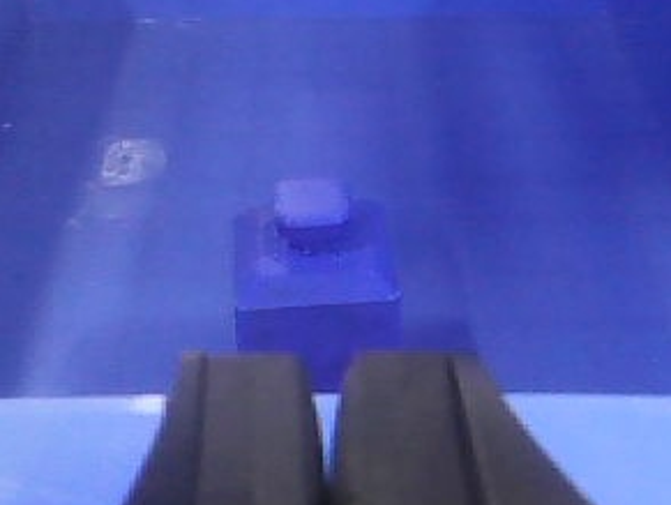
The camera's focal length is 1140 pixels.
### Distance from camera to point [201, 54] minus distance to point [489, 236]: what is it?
Around 116 mm.

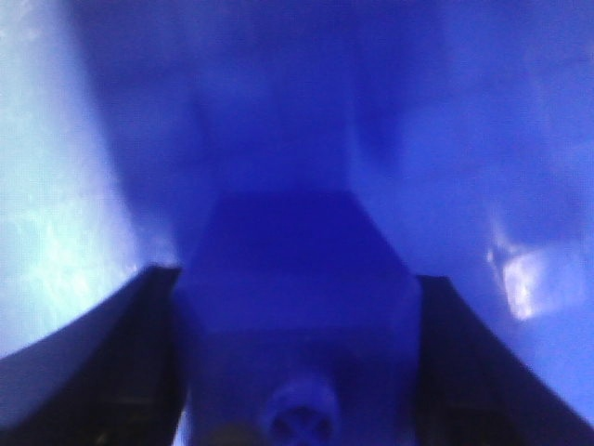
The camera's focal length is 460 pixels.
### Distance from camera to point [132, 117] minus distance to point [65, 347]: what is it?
Around 82 mm.

